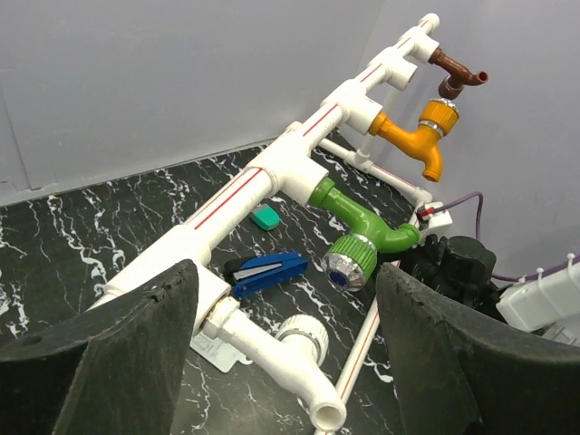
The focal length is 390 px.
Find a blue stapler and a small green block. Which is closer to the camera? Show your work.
Blue stapler: pixel (255, 272), depth ≈ 69.5 cm
Small green block: pixel (265, 217), depth ≈ 79.6 cm
Compare the depths: 69.5 < 79.6
Answer: blue stapler
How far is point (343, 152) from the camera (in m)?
1.009
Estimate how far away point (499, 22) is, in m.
0.732
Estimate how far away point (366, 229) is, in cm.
32.3
